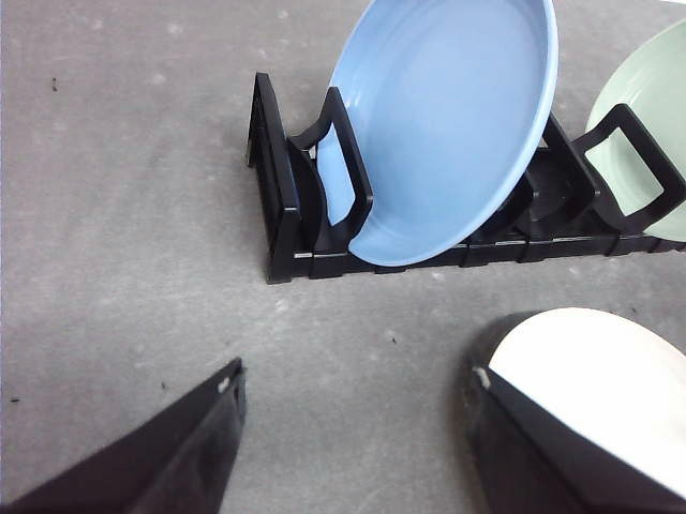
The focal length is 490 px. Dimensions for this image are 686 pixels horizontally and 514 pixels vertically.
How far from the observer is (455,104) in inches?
12.23

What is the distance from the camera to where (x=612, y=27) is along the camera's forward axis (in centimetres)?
70.8

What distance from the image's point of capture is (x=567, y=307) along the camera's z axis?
39.4 cm

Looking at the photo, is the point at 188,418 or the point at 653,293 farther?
the point at 653,293

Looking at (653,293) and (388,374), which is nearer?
(388,374)

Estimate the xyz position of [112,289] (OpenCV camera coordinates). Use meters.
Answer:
(-0.152, 0.021, 0.303)

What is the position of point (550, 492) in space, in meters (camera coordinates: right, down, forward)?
(0.032, 0.039, 0.080)

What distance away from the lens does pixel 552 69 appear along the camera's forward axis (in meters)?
0.237

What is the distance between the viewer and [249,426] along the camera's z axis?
0.280 m

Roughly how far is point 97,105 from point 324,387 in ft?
0.928

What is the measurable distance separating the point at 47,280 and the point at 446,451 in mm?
265

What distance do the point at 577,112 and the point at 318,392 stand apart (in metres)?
0.447

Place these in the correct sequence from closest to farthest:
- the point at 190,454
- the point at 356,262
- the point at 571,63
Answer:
the point at 190,454 < the point at 356,262 < the point at 571,63

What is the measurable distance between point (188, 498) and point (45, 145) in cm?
34.8

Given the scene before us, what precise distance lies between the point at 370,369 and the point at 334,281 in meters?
0.069

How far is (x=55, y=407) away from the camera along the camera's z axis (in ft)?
0.852

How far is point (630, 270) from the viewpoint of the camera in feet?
1.427

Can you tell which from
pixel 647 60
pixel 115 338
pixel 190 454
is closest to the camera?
pixel 190 454

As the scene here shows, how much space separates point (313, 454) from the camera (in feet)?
0.920

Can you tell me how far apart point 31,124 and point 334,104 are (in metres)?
0.223

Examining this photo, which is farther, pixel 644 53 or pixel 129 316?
pixel 644 53

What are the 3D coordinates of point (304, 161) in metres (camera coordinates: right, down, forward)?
(-0.040, -0.073, 0.371)

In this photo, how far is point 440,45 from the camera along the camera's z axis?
1.072 feet
